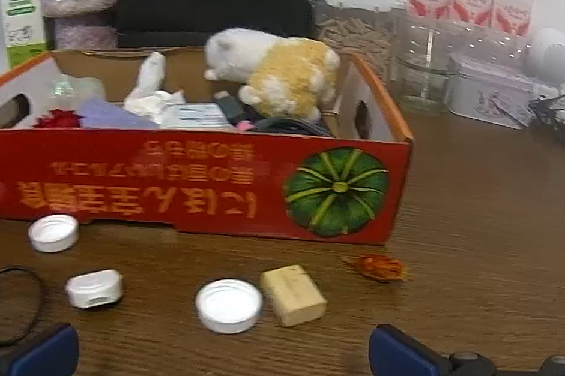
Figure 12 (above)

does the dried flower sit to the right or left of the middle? Right
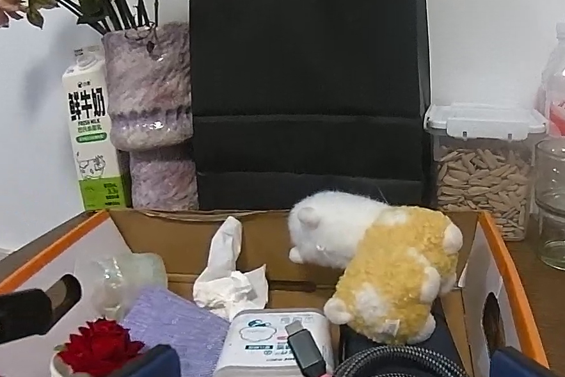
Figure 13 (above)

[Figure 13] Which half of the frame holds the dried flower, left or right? Left
